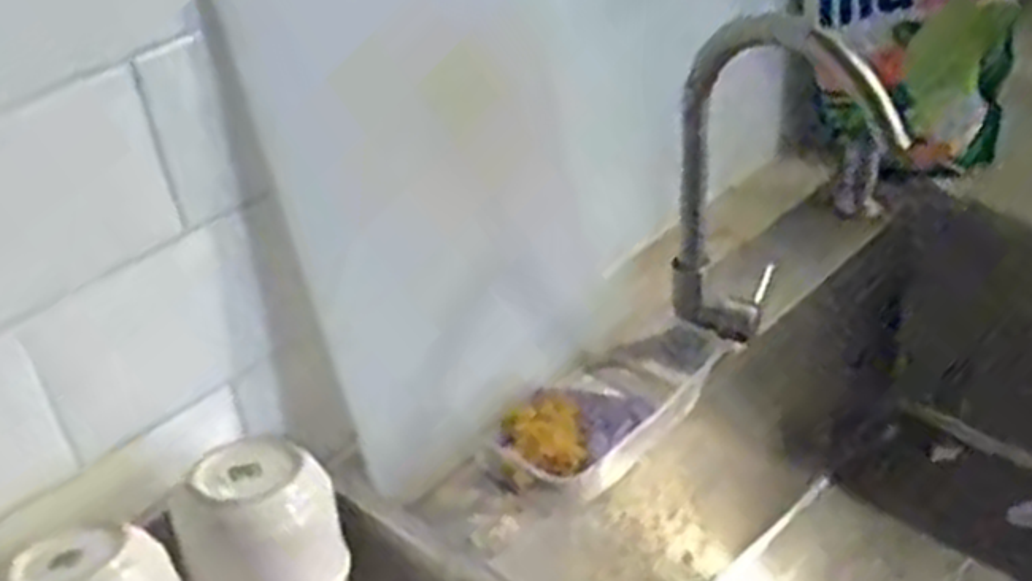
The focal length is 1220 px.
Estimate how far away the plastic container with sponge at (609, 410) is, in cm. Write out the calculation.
Opposite edges: (522, 490), (699, 327)
Actual span: about 16.3 cm
Span in pixels = sqrt((699 - 522)^2 + (490 - 327)^2) = 241 px
Distance = focal length * actual span / span in pixels = 1220 * 16.3 / 241 = 82.5 cm
